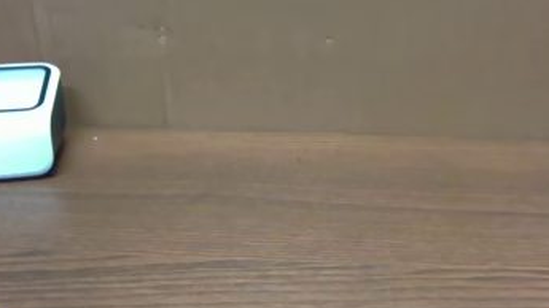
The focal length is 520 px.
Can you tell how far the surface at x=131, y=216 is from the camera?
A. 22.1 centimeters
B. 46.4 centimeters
B.
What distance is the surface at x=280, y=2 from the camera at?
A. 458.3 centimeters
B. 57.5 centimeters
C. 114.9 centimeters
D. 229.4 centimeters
B.
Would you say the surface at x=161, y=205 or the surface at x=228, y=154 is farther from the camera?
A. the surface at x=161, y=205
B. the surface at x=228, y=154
B.
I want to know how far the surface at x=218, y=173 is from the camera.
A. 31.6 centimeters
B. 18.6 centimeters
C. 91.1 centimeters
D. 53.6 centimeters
D.
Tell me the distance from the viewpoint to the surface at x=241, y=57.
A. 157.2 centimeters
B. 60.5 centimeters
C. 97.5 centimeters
B.
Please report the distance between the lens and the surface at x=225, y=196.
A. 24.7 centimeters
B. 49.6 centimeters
B.
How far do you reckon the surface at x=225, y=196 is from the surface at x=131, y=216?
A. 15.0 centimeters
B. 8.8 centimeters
B.
